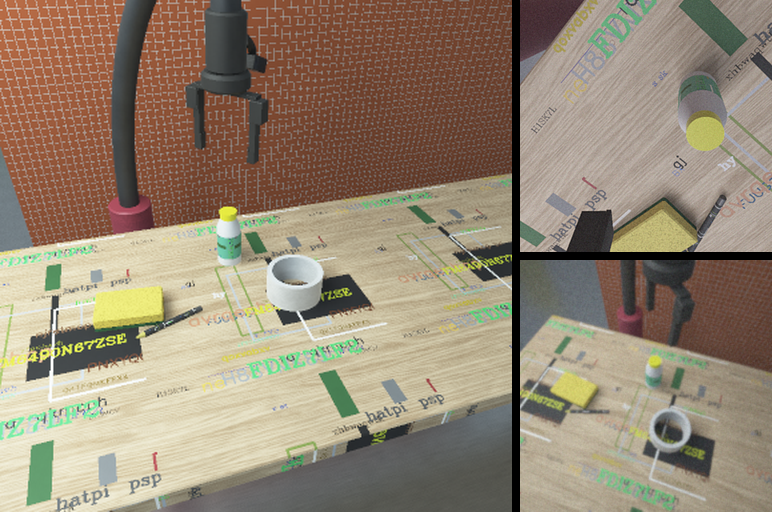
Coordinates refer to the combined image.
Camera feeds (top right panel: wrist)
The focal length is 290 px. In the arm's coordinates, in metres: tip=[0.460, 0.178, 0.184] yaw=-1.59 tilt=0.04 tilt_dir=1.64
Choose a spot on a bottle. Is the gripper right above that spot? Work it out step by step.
Bottle: at (701, 111)
Going straight down, the gripper lands at: (697, 124)
Gap right in the picture ≈ 0.004 m
Gap up in the picture ≈ 0.006 m
Picture right, in the arm's axes = (cos(yaw), sin(yaw)) = (cos(-1.59), sin(-1.59)) = (-0.019, -1.000)
Picture up, in the arm's axes = (-sin(yaw), cos(yaw)) = (1.000, -0.019)
Move = gap right × picture right + gap up × picture up = 0.004 × (-0.019, -1.000) + 0.006 × (1.000, -0.019) = (0.006, -0.004) m
Goal = tip + move = (0.460, 0.178) + (0.006, -0.004) = (0.466, 0.174) m
Distance to move = √(0.006² + (-0.004)²) = 0.007 m
Lined up (within 0.02 m)? 0.007 < 0.02, so yes
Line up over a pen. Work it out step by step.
Pen: at (707, 222)
Going straight down, the gripper lands at: (697, 124)
Gap right in the picture ≈ 0.024 m
Gap up in the picture ≈ -0.189 m
Picture right, in the arm's axes = (cos(yaw), sin(yaw)) = (cos(-1.59), sin(-1.59)) = (-0.019, -1.000)
Picture up, in the arm's axes = (-sin(yaw), cos(yaw)) = (1.000, -0.019)
Move = gap right × picture right + gap up × picture up = 0.024 × (-0.019, -1.000) + (-0.189) × (1.000, -0.019) = (-0.189, -0.020) m
Goal = tip + move = (0.460, 0.178) + (-0.189, -0.020) = (0.271, 0.158) m
Distance to move = √((-0.189)² + (-0.020)²) = 0.190 m
Lined up already (within 0.02 m)? 0.190 ≥ 0.02, so no
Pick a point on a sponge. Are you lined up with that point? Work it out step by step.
Sponge: at (655, 232)
Going straight down, the gripper lands at: (697, 124)
Gap right in the picture ≈ -0.044 m
Gap up in the picture ≈ -0.192 m
Picture right, in the arm's axes = (cos(yaw), sin(yaw)) = (cos(-1.59), sin(-1.59)) = (-0.019, -1.000)
Picture up, in the arm's axes = (-sin(yaw), cos(yaw)) = (1.000, -0.019)
Move = gap right × picture right + gap up × picture up = -0.044 × (-0.019, -1.000) + (-0.192) × (1.000, -0.019) = (-0.191, 0.048) m
Goal = tip + move = (0.460, 0.178) + (-0.191, 0.048) = (0.269, 0.226) m
Distance to move = √((-0.191)² + 0.048²) = 0.197 m
Lined up (within 0.02 m)? 0.197 ≥ 0.02, so no
